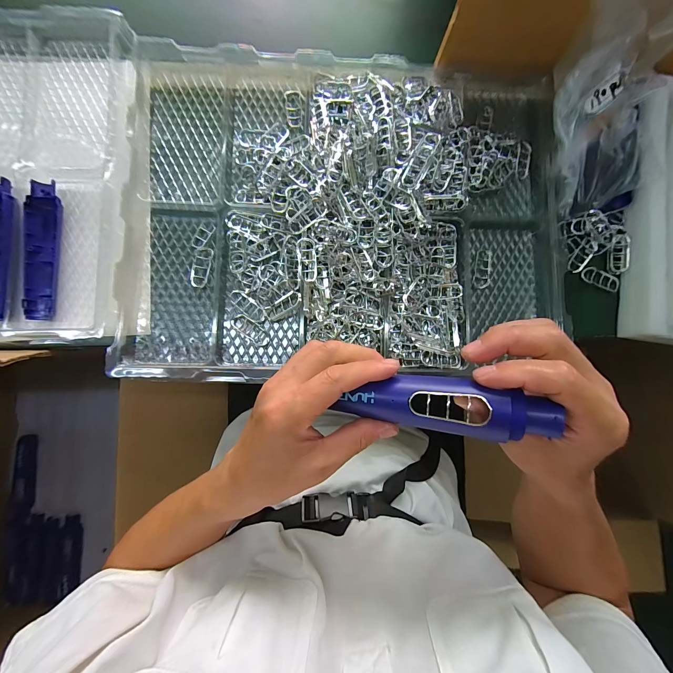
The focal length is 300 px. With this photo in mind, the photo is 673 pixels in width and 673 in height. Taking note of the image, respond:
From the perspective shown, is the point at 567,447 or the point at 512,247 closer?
the point at 567,447

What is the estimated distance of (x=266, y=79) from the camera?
16.40 inches

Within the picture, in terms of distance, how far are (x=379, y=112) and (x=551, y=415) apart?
404 millimetres

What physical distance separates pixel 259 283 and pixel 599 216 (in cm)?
46.5

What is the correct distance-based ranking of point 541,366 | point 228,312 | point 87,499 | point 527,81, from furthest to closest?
point 87,499 → point 527,81 → point 228,312 → point 541,366

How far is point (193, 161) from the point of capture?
401mm

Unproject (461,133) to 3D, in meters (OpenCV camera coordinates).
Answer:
(0.165, -0.268, 0.393)

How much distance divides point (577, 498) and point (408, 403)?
0.163 meters

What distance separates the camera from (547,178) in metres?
0.403

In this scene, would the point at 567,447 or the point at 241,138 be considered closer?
the point at 567,447

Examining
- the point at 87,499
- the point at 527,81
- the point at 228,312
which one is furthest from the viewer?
the point at 87,499

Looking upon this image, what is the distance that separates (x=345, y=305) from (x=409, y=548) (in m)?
0.259

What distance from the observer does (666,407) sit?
2.582 ft

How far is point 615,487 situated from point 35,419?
153.2 centimetres

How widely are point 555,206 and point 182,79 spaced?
531 mm

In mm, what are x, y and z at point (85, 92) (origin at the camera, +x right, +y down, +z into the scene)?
(-334, -326, 397)

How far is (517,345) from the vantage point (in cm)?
19.1

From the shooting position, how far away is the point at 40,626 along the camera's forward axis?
0.261m

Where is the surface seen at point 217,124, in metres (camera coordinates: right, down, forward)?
(-0.161, -0.288, 0.404)

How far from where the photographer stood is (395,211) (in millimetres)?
372

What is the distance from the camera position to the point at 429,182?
0.386 metres

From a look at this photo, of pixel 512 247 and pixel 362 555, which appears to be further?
pixel 512 247

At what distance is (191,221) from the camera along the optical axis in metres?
0.389
